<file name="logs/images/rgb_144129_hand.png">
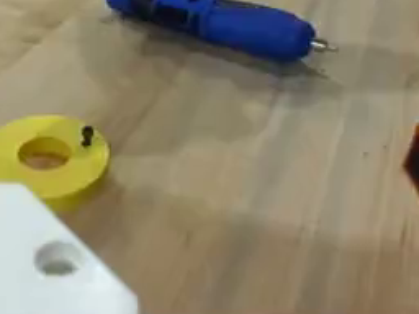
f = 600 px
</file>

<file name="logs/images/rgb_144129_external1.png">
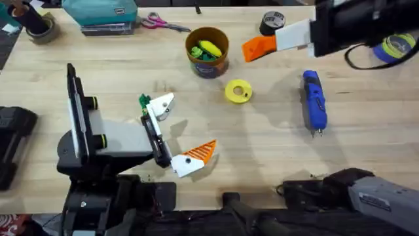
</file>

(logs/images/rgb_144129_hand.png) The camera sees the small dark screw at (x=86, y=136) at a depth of 411 millimeters.
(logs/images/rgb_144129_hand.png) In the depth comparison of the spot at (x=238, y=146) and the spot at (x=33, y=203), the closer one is the spot at (x=33, y=203).
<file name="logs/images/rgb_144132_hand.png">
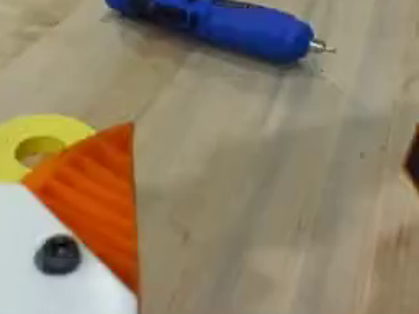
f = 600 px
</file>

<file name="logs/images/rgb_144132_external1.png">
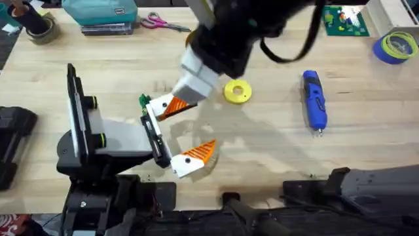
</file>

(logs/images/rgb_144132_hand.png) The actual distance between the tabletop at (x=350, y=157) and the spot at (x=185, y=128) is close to 126 millimeters.
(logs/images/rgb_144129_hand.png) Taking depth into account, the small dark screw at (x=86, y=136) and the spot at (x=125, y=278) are 111 millimeters apart.
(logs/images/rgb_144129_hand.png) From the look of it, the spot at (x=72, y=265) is 135 millimeters from the camera.
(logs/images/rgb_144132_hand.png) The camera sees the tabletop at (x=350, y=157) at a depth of 468 millimeters.
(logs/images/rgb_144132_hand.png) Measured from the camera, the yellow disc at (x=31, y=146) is 415 millimeters away.
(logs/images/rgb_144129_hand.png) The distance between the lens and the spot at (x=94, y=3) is 616 millimeters.
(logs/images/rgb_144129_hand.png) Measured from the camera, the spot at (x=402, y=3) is 691 millimeters away.
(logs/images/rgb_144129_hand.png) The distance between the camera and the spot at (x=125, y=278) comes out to 351 millimeters.
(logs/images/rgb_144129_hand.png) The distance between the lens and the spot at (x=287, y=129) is 483 millimeters.
